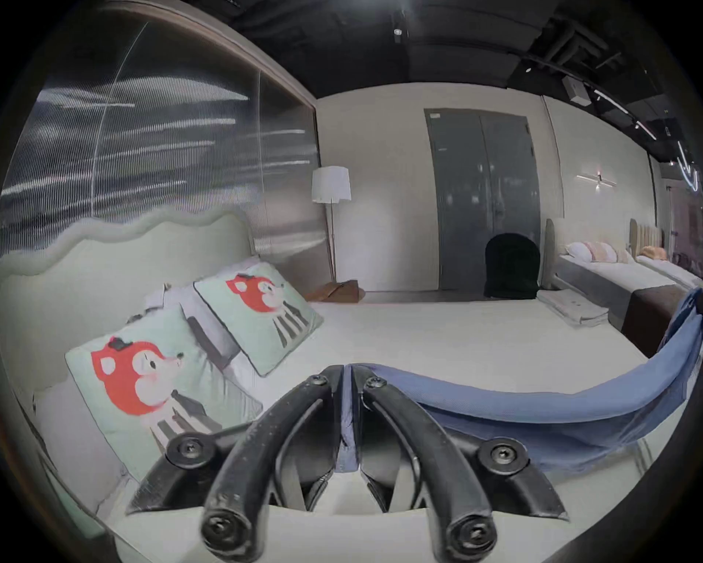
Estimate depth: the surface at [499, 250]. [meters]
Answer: ~1.428 meters
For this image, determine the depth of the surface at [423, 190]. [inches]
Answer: ~86.8 inches
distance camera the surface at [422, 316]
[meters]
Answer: ~0.879 meters
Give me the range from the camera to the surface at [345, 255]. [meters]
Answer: ~2.675 meters
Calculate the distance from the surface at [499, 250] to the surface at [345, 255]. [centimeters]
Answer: ~179.7 centimeters
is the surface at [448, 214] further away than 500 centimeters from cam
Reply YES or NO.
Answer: NO
